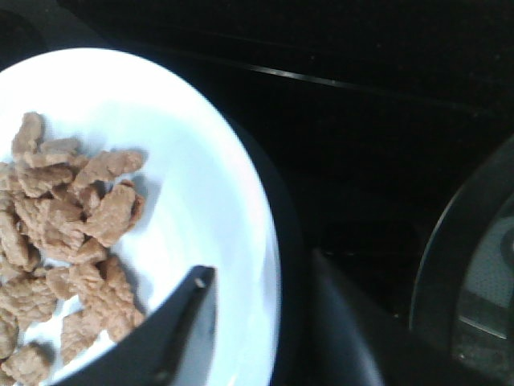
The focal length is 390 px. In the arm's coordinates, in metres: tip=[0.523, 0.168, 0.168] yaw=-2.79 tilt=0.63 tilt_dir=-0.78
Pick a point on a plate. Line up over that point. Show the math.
Plate: at (111, 100)
Where the gripper would land: (273, 290)
Offset right in the image ~ -0.070 m
Offset up in the image ~ 0.077 m
Image right, in the arm's axes = (cos(yaw), sin(yaw)) = (cos(-2.79), sin(-2.79)) = (-0.939, -0.344)
Image up, in the arm's axes = (-sin(yaw), cos(yaw)) = (0.344, -0.939)
Move = offset right * image right + offset up * image up = -0.070 * (-0.939, -0.344) + 0.077 * (0.344, -0.939) = (0.092, -0.048) m
Goal = tip + move = (0.523, 0.168) + (0.092, -0.048) = (0.615, 0.120) m
Distance to move = sqrt(0.092**2 + (-0.048)**2) = 0.104 m
Lined up before moving (within 0.02 m)? 0.104 >= 0.02, so no
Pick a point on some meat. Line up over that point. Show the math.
Meat: at (108, 165)
Where the gripper would land: (273, 290)
Offset right in the image ~ -0.072 m
Offset up in the image ~ 0.050 m
Image right, in the arm's axes = (cos(yaw), sin(yaw)) = (cos(-2.79), sin(-2.79)) = (-0.939, -0.344)
Image up, in the arm's axes = (-sin(yaw), cos(yaw)) = (0.344, -0.939)
Move = offset right * image right + offset up * image up = -0.072 * (-0.939, -0.344) + 0.050 * (0.344, -0.939) = (0.085, -0.022) m
Goal = tip + move = (0.523, 0.168) + (0.085, -0.022) = (0.608, 0.146) m
Distance to move = sqrt(0.085**2 + (-0.022)**2) = 0.088 m
Lined up before moving (within 0.02 m)? 0.088 >= 0.02, so no
